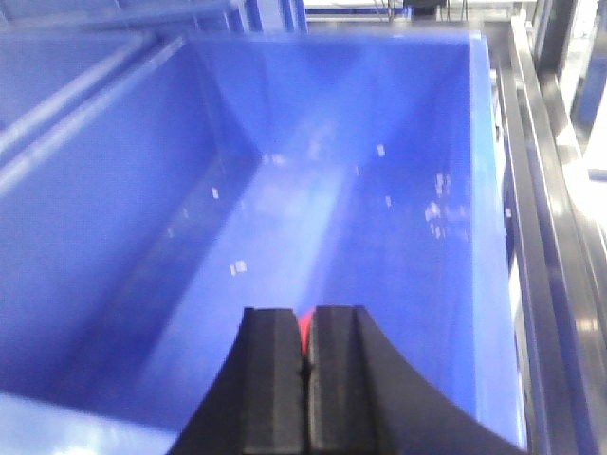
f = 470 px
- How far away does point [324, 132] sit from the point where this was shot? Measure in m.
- approx. 0.601 metres
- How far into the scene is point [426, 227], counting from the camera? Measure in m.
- approx. 0.515 metres
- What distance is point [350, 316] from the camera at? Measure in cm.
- approx. 10.9 centimetres
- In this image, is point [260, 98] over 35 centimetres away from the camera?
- yes
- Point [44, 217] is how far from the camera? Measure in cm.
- approx. 37.6 centimetres
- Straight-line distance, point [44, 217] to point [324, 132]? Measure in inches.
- approx. 13.5 inches
